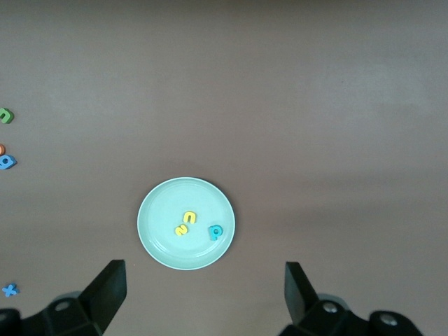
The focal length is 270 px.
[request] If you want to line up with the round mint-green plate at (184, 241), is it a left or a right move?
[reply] left
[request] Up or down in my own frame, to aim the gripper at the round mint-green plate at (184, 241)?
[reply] down
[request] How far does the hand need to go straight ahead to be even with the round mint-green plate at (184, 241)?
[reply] ~398 mm
